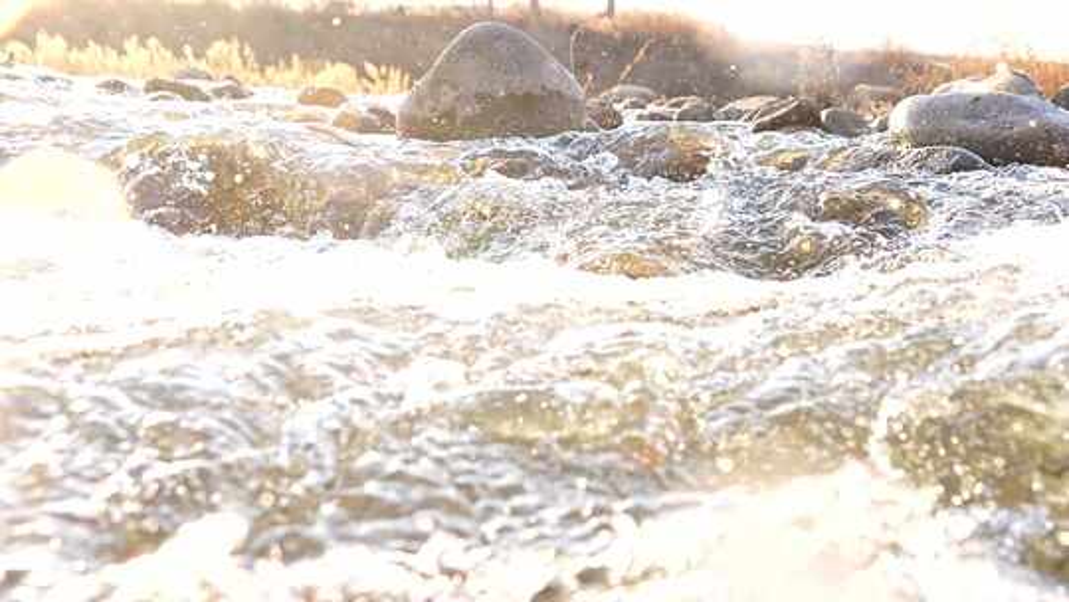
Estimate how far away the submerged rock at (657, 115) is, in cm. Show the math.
Opposite edges: (636, 115), (674, 115)
Physical size ≈ 30.2 cm
Apparent size = 674 - 636 = 38 px
Focal length ≈ 1060 px
Distance = focal length × physical size / apparent size = 1060 × 30.2 / 38 = 842.4 cm
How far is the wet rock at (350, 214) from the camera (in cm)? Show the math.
Opposite edges: (315, 213), (395, 213)
Physical size ≈ 34.6 cm
Apparent size = 395 - 315 = 80 px
Distance = focal length × physical size / apparent size = 1060 × 34.6 / 80 = 458.4 cm
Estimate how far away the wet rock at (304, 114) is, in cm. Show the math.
Opposite edges: (283, 113), (331, 115)
Physical size ≈ 32.9 cm
Apparent size = √((331 - 283)² + (115 - 113)²) = 48 px
Distance = focal length × physical size / apparent size = 1060 × 32.9 / 48 = 726.5 cm
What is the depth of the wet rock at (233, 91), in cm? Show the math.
Opposite edges: (210, 92), (252, 92)
Physical size ≈ 35.8 cm
Apparent size = 252 - 210 = 42 px
Distance = focal length × physical size / apparent size = 1060 × 35.8 / 42 = 903.5 cm
